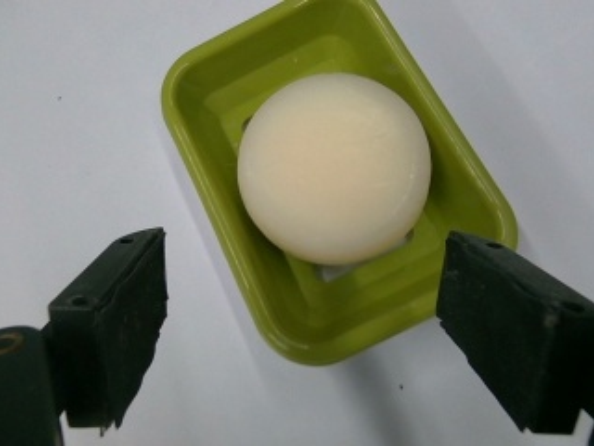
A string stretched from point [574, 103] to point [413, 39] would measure seventy-one millimetres.
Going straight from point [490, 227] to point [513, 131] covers fifty-nine millimetres.
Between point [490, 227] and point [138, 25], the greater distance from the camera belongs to point [138, 25].
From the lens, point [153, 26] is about one hundred ninety-eight millimetres away.
